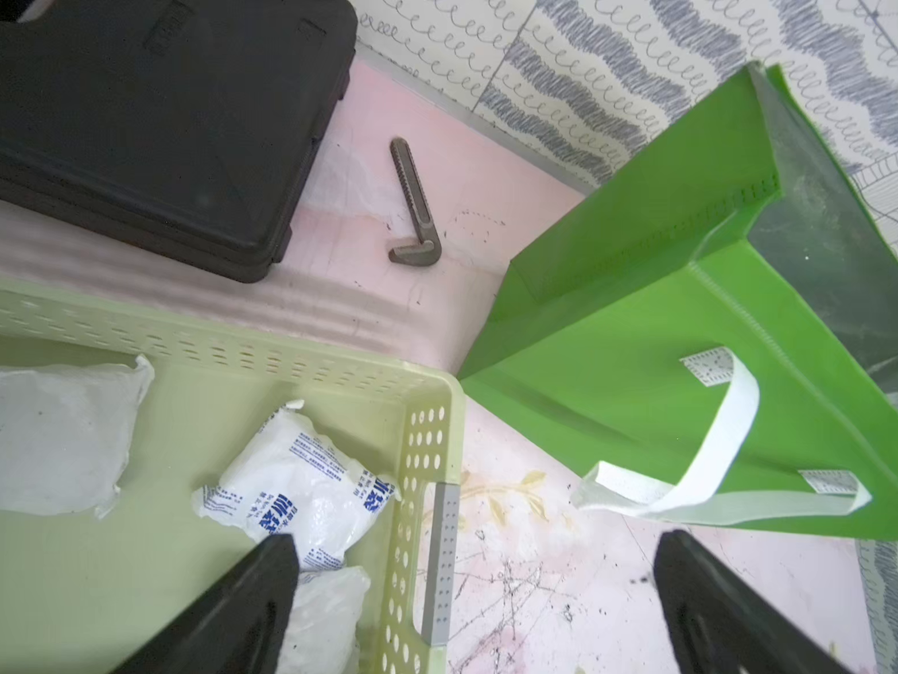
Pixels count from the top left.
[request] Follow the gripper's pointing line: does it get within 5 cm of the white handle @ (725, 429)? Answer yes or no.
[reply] No.
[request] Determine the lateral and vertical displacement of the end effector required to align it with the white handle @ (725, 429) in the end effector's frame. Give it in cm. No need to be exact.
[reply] 11 right, then 3 down
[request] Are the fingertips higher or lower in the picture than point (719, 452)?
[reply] Lower.
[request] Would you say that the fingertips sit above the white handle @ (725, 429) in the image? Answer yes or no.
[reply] No.
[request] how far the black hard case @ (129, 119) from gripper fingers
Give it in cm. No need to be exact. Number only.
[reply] 29
